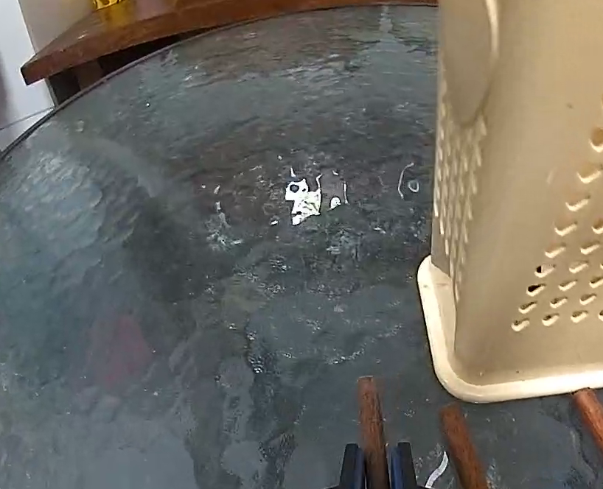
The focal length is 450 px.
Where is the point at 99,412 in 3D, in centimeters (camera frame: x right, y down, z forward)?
(-7.7, 5.7, 14.7)

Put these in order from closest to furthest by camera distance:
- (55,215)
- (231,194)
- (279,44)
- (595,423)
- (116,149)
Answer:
(595,423)
(231,194)
(55,215)
(116,149)
(279,44)

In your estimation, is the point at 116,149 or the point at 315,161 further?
the point at 116,149

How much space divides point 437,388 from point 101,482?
0.119 metres

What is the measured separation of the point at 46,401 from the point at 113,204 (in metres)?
0.117

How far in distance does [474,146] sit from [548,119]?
2.4 centimetres

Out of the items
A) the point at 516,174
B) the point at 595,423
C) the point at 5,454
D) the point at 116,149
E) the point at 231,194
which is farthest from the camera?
the point at 116,149

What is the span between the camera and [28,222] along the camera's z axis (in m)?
0.246

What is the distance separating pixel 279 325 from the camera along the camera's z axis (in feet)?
0.533

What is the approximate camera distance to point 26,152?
0.323 metres

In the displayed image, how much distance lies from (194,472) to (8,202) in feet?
0.823

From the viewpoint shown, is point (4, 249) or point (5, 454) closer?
point (5, 454)

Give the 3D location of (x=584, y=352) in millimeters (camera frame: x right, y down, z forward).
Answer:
(84, 29, 113)

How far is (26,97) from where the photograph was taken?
70.6cm

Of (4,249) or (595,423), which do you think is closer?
(595,423)

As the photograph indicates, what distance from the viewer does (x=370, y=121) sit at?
0.849 feet

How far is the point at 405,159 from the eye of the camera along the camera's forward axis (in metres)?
0.227

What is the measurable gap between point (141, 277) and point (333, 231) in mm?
87

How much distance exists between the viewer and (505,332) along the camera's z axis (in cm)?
10.6

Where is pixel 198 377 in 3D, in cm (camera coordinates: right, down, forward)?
(-3.7, 4.5, 15.2)

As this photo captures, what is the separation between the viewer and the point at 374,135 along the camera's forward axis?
247mm

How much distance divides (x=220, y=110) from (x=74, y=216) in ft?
0.387

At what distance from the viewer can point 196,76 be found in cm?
35.3
